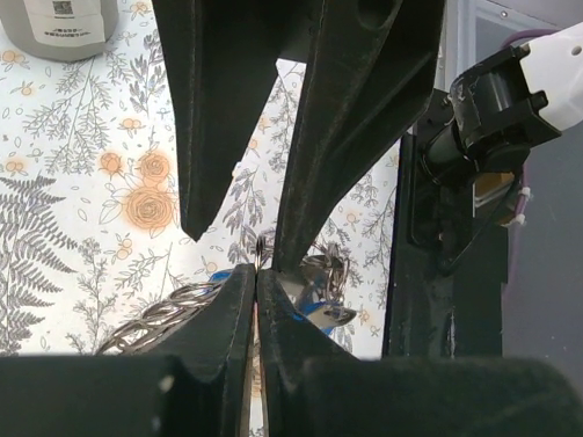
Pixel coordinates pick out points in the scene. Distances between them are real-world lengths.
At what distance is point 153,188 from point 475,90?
29.4cm

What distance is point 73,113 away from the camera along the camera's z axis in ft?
1.35

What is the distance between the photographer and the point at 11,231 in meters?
0.36

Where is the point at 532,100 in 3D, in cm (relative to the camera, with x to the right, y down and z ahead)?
(18.7, -9.2, 36.5)

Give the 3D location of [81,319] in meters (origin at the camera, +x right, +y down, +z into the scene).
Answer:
(-0.169, 0.081, 0.353)

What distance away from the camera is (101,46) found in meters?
0.43

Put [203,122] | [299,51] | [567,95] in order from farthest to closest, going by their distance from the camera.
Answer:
1. [567,95]
2. [299,51]
3. [203,122]

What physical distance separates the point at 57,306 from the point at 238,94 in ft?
0.94

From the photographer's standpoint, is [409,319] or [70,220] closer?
[70,220]

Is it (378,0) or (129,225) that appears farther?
(129,225)

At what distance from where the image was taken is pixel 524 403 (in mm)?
32

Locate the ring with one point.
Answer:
(159, 315)

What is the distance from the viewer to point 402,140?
1.671 feet

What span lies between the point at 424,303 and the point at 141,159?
0.30m

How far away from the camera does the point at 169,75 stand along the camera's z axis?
0.428 ft

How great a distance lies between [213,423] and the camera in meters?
0.05

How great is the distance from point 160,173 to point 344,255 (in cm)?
19.1

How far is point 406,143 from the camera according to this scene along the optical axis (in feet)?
1.66
